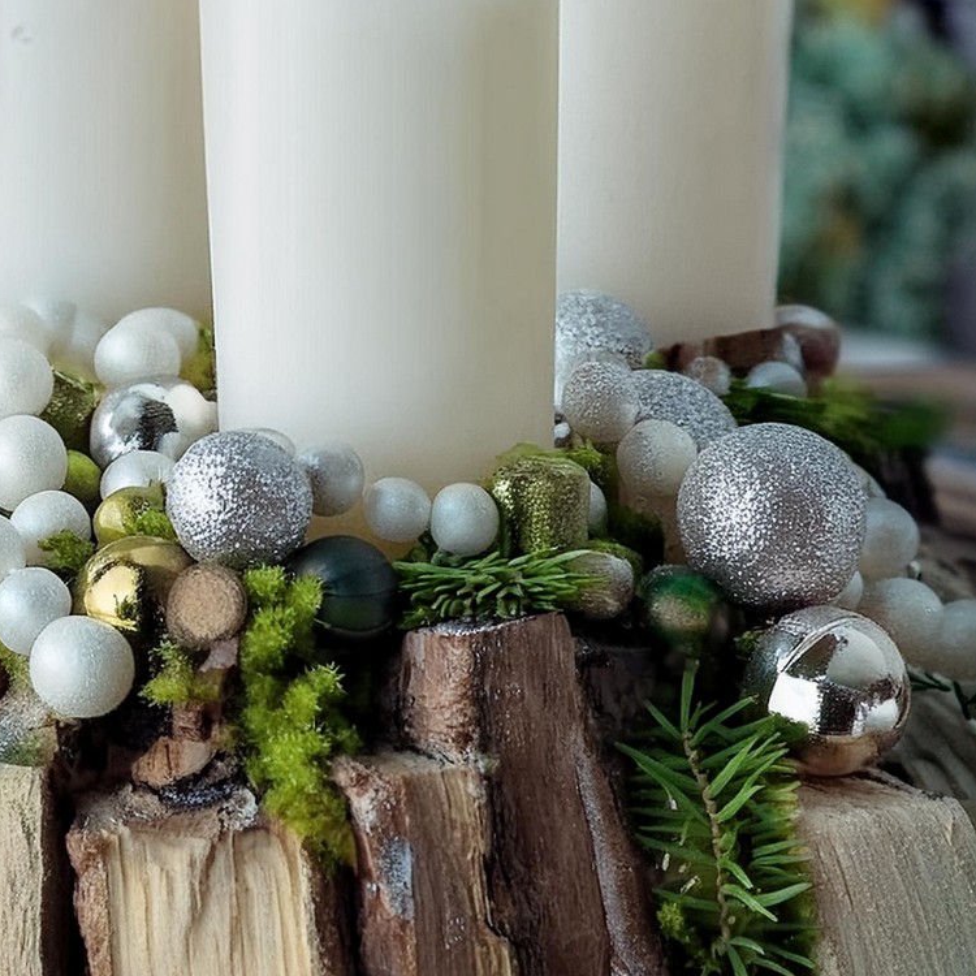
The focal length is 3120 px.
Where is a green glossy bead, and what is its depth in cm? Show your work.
Location: (350, 584)
Endpoints: (316, 539), (383, 631)
Span in pixels = √((383 − 316)² + (631 − 539)²) = 114 px
Real span ≈ 1.8 cm
Distance from the camera = focal length × real span ÷ span in pixels = 3120 × 1.8 ÷ 114 = 49.3 cm
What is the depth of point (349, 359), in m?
0.536
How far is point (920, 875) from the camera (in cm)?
51.1
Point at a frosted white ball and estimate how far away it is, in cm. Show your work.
Location: (82, 666)
Endpoints: (31, 647), (130, 687)
Span in pixels = √((130 − 31)² + (687 − 647)²) = 107 px
Real span ≈ 1.7 cm
Distance from the camera = focal length × real span ÷ span in pixels = 3120 × 1.7 ÷ 107 = 49.6 cm
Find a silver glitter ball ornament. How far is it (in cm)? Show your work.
Location: (773, 515)
Endpoints: (694, 461), (851, 573)
Span in pixels = √((851 − 694)² + (573 − 461)²) = 193 px
Real span ≈ 3.3 cm
Distance from the camera = focal length × real span ÷ span in pixels = 3120 × 3.3 ÷ 193 = 53.3 cm
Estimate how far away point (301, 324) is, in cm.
53.5
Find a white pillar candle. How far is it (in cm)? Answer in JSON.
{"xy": [385, 178], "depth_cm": 52.5}
